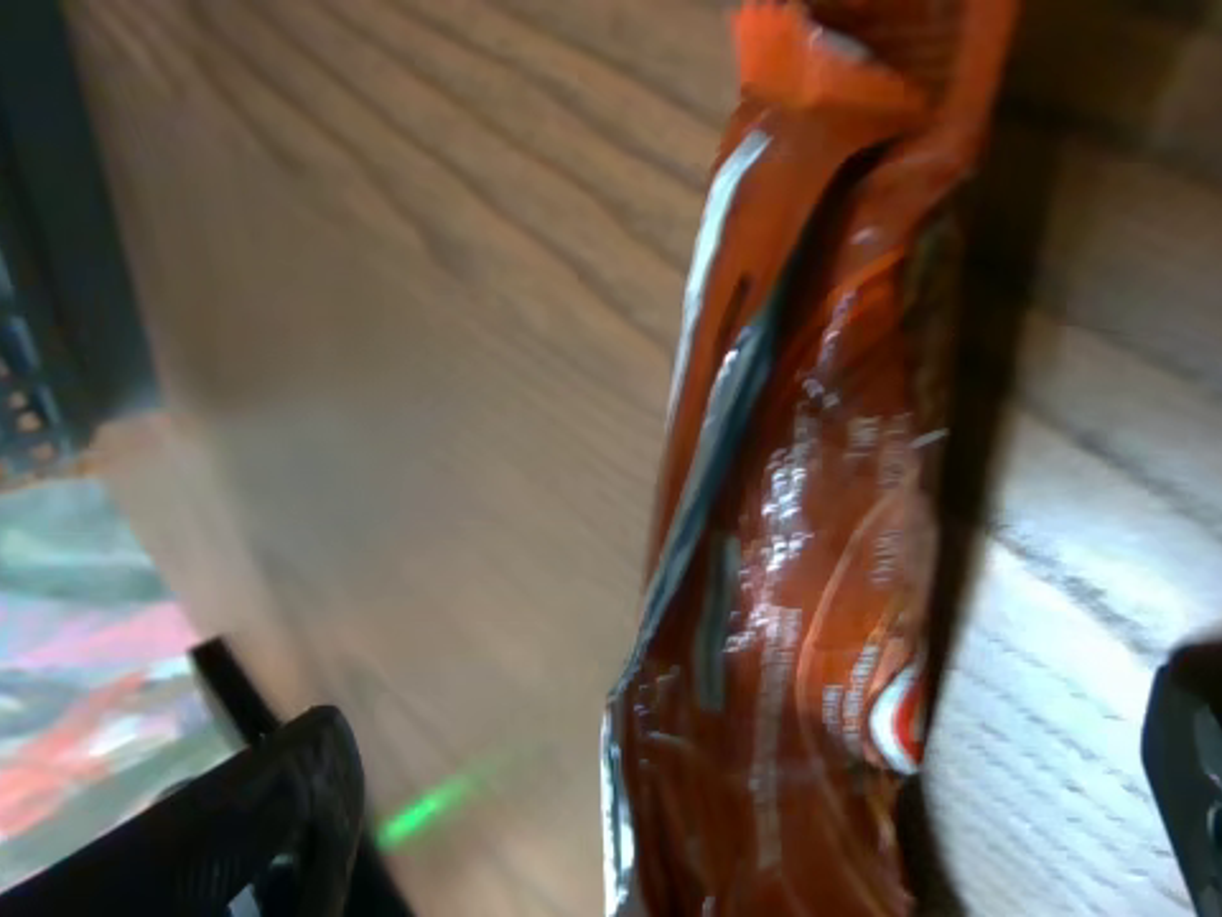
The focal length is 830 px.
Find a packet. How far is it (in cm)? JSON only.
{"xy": [767, 711], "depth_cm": 10.6}
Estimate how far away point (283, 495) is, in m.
0.326
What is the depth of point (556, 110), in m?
0.136
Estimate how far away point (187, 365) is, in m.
0.370
